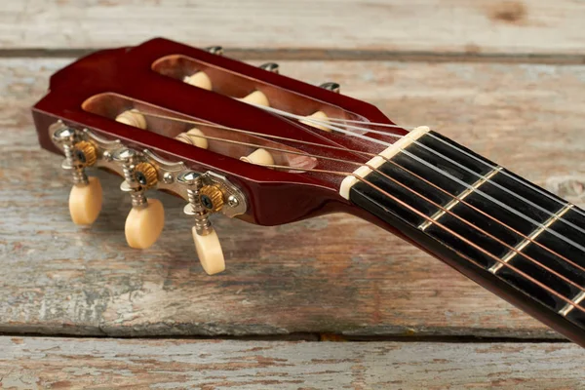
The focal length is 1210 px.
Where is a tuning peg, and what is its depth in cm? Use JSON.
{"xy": [202, 221], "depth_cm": 52.9}
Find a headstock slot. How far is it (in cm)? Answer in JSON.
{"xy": [185, 122], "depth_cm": 54.2}
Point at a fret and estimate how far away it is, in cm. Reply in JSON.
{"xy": [530, 239], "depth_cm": 46.9}
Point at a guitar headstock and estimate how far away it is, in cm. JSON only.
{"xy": [203, 138], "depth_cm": 53.9}
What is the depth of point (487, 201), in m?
0.483
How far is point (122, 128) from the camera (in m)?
0.536
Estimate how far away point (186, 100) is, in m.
0.550
